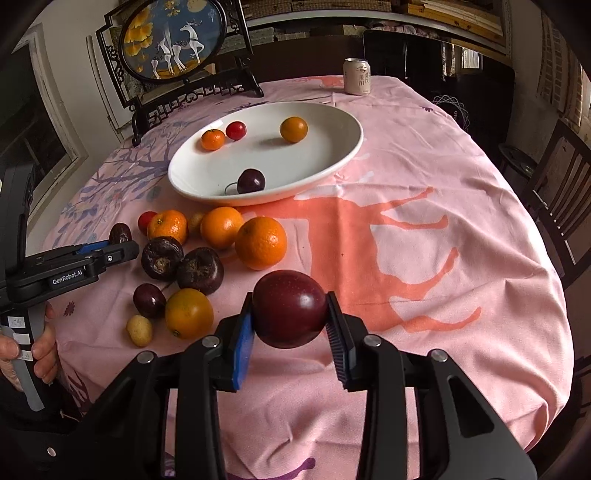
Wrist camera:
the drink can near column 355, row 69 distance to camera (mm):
390
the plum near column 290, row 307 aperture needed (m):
0.036
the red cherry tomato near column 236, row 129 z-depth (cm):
30.7
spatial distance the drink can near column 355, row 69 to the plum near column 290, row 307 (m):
0.528
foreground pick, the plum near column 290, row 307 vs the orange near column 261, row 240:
plum
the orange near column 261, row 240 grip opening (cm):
3.9
